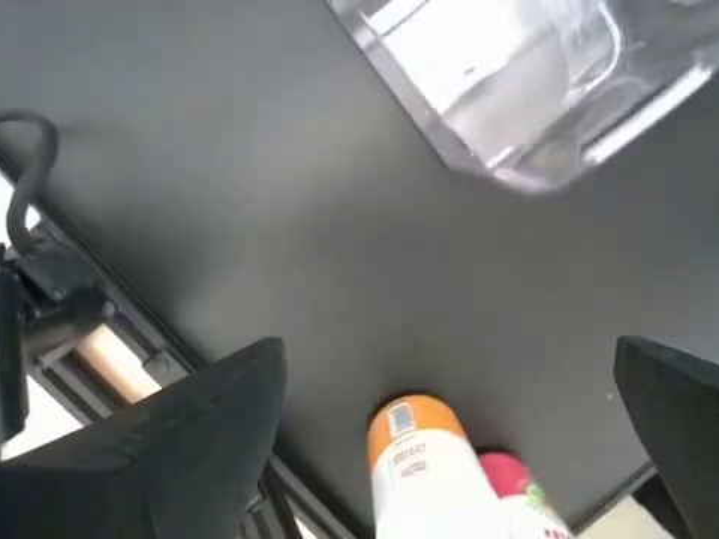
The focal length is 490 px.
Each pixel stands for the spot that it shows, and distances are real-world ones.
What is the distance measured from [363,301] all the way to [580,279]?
15.7cm

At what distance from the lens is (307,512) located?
1.154 feet

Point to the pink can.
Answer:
(522, 493)

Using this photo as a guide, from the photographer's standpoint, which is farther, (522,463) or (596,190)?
(522,463)

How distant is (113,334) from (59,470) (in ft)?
0.990

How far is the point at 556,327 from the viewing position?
1.123 feet

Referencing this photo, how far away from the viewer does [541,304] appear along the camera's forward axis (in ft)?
1.111

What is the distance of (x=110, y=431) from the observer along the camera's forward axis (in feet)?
0.214

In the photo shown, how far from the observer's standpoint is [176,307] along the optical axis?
13.05 inches

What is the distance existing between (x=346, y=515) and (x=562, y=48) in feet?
1.196

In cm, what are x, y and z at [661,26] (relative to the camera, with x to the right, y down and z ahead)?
(20.1, -16.3, 30.5)

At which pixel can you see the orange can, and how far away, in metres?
(409, 449), 0.274 metres

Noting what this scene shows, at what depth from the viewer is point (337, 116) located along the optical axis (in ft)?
1.022

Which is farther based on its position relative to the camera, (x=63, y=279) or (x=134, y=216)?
(x=134, y=216)

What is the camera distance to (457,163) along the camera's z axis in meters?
0.319

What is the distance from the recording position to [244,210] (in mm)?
321

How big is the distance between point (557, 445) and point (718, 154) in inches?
9.60

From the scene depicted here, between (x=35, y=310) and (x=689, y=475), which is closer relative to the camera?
(x=689, y=475)

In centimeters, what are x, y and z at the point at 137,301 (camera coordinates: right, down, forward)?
(-14.1, 2.1, 32.4)
